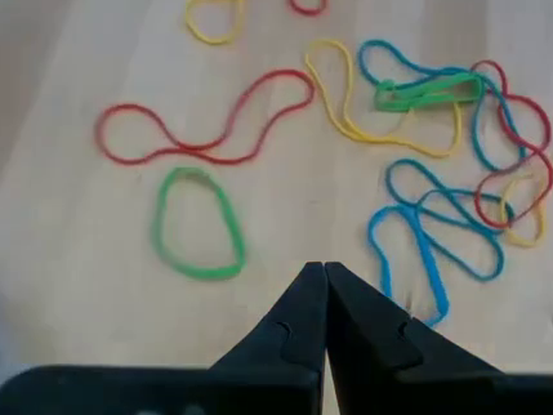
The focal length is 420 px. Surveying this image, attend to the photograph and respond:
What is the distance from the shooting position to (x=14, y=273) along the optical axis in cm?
21.8

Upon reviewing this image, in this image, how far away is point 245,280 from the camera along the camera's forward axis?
22.9 centimetres

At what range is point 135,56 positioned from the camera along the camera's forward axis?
10.34 inches

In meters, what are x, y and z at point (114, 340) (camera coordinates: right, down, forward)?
(-0.084, 0.069, 0.213)

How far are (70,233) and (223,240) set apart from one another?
84mm

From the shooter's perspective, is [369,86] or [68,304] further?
[369,86]

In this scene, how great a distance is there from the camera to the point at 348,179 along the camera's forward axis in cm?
25.3

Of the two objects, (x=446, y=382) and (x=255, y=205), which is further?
(x=255, y=205)

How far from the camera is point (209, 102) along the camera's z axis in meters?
0.259

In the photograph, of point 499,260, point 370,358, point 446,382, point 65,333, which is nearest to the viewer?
point 446,382

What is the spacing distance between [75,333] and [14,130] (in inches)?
4.87

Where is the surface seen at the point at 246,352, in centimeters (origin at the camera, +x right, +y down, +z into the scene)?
(-0.4, 2.1, 6.1)

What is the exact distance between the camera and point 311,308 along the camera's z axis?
0.077m

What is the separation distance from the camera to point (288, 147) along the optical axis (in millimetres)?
255

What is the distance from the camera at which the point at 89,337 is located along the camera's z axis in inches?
8.38

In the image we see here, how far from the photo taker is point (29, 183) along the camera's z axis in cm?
23.2

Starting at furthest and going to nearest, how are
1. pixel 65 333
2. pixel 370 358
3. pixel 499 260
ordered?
pixel 499 260, pixel 65 333, pixel 370 358

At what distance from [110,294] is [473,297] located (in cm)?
20.2

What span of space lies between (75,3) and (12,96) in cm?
7.6

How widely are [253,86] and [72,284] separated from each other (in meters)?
0.156

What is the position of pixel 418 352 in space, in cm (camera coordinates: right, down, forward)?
(2.1, 2.1, 6.2)

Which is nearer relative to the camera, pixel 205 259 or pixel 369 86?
pixel 205 259
